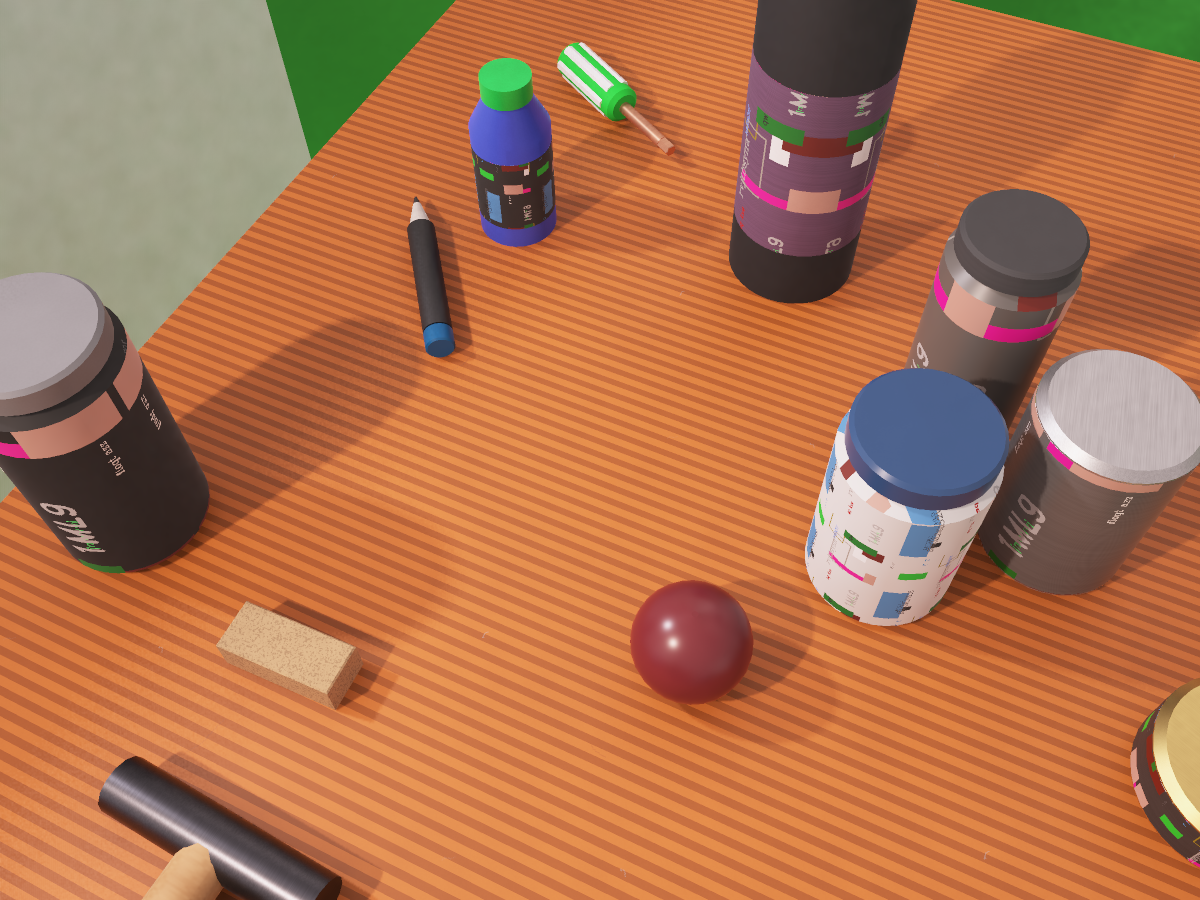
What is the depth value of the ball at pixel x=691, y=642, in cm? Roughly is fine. 49
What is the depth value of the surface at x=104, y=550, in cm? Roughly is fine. 55
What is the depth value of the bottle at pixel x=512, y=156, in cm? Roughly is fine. 65
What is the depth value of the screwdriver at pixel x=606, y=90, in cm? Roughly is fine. 76
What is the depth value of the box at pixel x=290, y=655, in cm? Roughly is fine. 53
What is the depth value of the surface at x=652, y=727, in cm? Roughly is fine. 53
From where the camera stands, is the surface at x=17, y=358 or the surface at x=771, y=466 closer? surface at x=17, y=358
